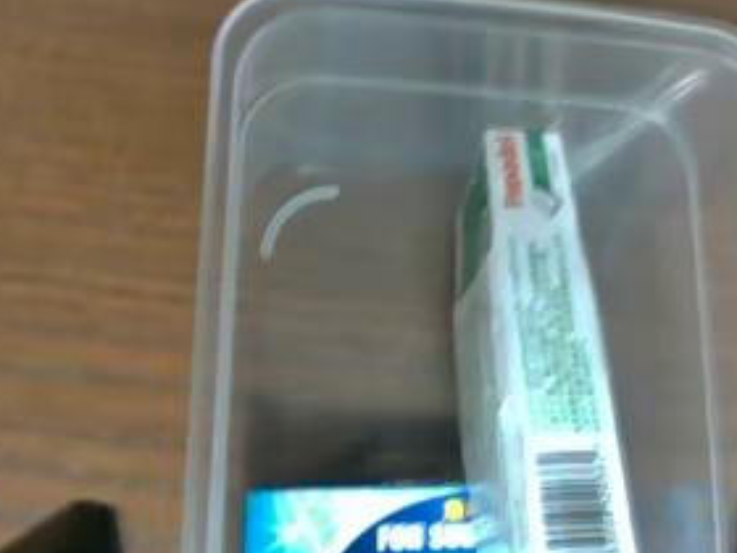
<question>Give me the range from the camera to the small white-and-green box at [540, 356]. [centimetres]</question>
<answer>20.3 cm</answer>
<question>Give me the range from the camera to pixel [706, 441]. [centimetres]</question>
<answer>20.4 cm</answer>
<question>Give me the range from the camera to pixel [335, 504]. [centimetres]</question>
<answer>22.5 cm</answer>
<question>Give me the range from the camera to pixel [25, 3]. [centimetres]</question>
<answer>26.8 cm</answer>
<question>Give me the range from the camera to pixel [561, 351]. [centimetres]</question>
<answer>20.5 cm</answer>
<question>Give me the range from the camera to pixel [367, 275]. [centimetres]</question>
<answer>27.1 cm</answer>
